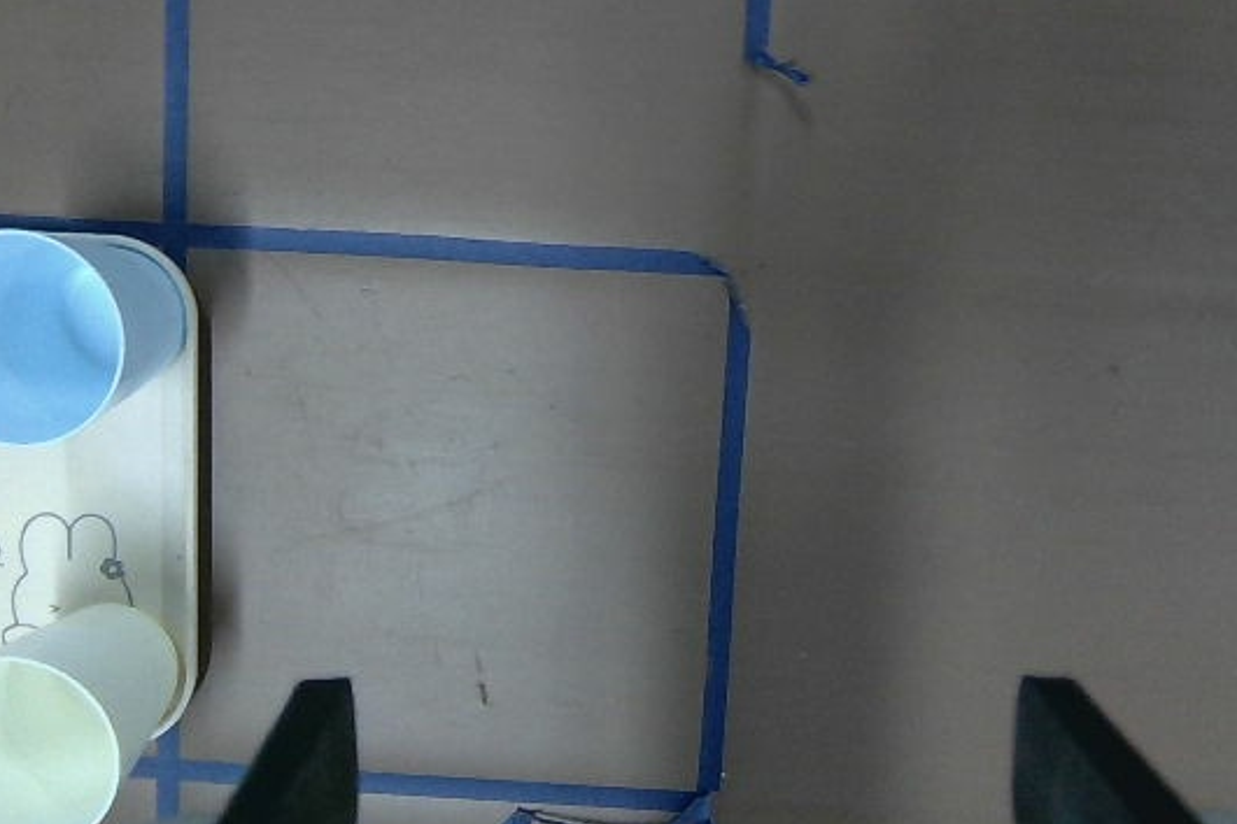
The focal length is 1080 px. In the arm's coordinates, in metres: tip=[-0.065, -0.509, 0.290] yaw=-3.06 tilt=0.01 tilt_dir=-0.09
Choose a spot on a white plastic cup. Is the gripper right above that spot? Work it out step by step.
White plastic cup: at (29, 739)
Going straight down, the gripper lands at: (649, 375)
Gap right in the image ≈ -0.247 m
Gap up in the image ≈ -0.135 m
Image right, in the arm's axes = (cos(yaw), sin(yaw)) = (cos(-3.06), sin(-3.06)) = (-0.997, -0.082)
Image up, in the arm's axes = (-sin(yaw), cos(yaw)) = (0.082, -0.997)
Move = gap right × image right + gap up × image up = -0.247 × (-0.997, -0.082) + (-0.135) × (0.082, -0.997) = (0.235, 0.155) m
New position = tip + move = (-0.065, -0.509) + (0.235, 0.155) = (0.170, -0.354) m
Distance to move = √(0.235² + 0.155²) = 0.282 m
Lined up (within 0.02 m)? 0.282 ≥ 0.02, so no
